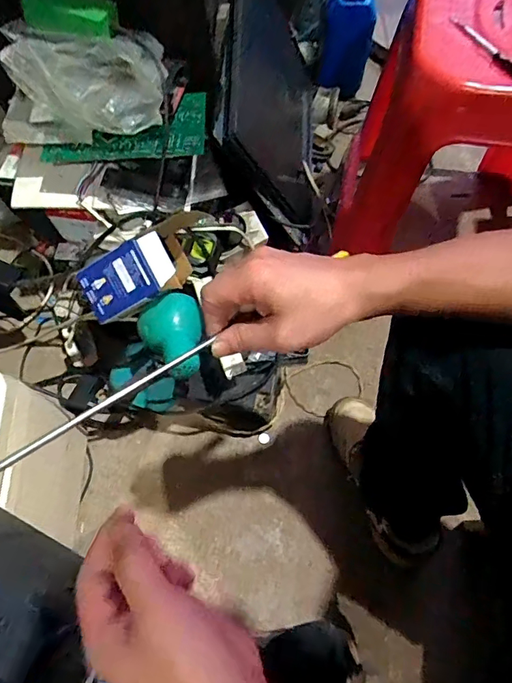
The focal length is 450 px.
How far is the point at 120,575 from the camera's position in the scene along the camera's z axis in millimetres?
252

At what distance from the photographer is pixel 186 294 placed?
2.343 ft

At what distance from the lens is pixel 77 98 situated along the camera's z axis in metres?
0.619

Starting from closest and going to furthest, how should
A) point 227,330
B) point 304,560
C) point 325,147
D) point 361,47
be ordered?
1. point 227,330
2. point 304,560
3. point 361,47
4. point 325,147

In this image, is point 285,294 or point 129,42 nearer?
point 285,294

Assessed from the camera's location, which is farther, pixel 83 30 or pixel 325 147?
pixel 325 147

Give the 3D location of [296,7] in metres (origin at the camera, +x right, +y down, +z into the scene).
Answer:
(0.068, -0.558, 0.765)

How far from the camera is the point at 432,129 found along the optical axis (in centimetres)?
53.3

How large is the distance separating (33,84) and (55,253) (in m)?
0.399

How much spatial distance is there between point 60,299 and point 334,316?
719mm

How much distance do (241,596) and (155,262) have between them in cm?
54.0

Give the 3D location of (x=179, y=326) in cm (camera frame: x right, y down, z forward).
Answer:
(-11.5, -2.2, 68.9)

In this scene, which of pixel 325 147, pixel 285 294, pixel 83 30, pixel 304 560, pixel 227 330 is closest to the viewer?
pixel 285 294

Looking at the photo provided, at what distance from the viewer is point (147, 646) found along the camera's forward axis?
233mm

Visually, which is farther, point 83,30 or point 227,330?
point 83,30

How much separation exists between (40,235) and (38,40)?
1.269ft

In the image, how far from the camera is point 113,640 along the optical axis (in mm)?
232

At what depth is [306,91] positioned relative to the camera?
0.849 meters

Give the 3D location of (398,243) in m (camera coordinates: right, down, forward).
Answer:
(0.282, -0.194, 0.902)

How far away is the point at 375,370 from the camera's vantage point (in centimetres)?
80.3

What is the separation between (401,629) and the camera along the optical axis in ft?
2.208

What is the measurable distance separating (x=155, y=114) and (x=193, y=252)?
0.650 feet

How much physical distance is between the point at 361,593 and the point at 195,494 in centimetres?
31.1
